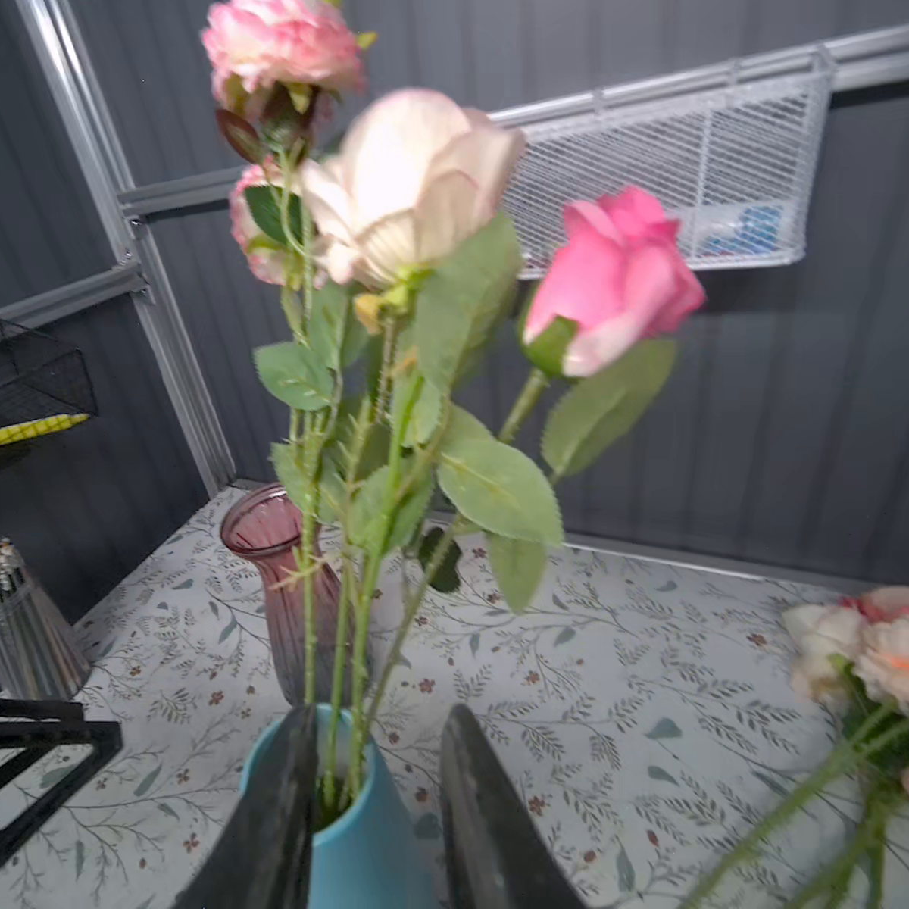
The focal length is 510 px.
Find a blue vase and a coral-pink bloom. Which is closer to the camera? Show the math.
Blue vase: at (369, 869), depth ≈ 24.9 cm
Coral-pink bloom: at (621, 285), depth ≈ 16.1 cm
Depths: 16.1 < 24.9
Closer: coral-pink bloom
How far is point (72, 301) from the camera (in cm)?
72.7
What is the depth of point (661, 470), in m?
0.59
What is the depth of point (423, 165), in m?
0.16
